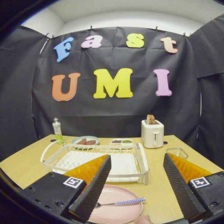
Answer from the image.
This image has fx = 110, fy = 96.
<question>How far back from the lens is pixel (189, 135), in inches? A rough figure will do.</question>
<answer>About 35 inches.</answer>
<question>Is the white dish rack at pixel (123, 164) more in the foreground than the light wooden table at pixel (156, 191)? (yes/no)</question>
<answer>No</answer>
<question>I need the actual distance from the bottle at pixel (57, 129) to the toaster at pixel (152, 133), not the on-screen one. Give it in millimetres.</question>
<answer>Roughly 639 millimetres in a straight line.</answer>
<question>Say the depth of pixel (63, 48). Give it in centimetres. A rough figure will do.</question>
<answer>Close to 93 centimetres.</answer>
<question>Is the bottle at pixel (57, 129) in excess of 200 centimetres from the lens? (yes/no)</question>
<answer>No</answer>
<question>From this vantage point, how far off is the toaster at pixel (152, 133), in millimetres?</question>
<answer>Estimated at 582 millimetres.</answer>
